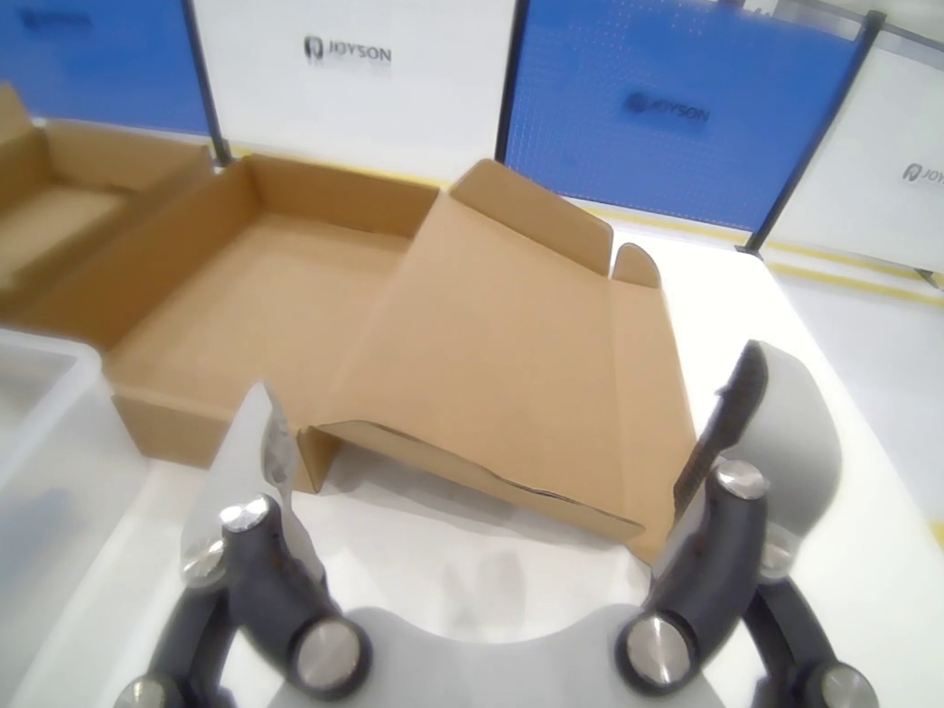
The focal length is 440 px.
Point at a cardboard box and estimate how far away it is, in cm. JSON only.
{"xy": [465, 332], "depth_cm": 33.2}
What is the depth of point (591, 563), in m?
0.271
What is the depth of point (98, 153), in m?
0.453
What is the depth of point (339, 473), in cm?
28.8
